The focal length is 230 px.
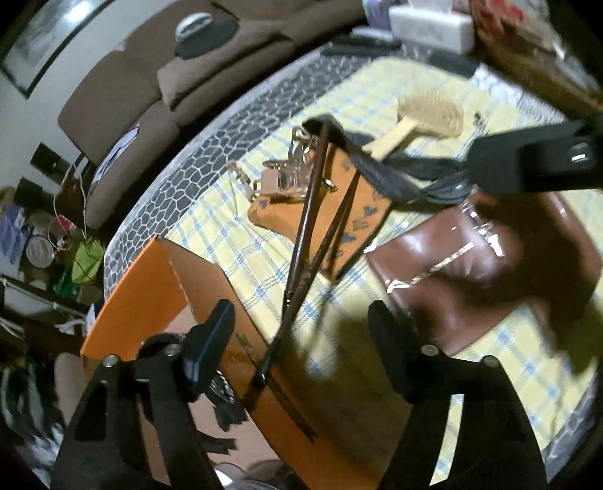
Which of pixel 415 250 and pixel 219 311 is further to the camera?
pixel 415 250

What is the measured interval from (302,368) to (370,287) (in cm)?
9.1

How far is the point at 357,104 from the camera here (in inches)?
11.39

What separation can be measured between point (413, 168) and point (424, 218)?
54 mm

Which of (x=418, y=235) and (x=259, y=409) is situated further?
(x=418, y=235)

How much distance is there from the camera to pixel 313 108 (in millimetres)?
320

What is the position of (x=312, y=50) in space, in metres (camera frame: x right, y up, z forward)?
(0.057, 0.881, 0.793)

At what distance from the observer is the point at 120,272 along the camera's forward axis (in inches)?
14.04

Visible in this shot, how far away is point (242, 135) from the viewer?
0.362 metres

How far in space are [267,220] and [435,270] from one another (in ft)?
0.540

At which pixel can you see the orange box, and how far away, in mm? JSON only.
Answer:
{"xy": [158, 302], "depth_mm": 218}

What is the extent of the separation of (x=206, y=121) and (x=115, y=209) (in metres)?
0.535

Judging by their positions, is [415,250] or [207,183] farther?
[207,183]

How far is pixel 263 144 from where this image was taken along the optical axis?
0.323m

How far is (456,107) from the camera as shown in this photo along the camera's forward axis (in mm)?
220

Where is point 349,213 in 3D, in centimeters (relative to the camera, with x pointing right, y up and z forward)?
(4.4, 2.6, 20.0)

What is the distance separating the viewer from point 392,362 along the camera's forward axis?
0.075 m

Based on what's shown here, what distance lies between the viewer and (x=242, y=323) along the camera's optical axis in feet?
0.610
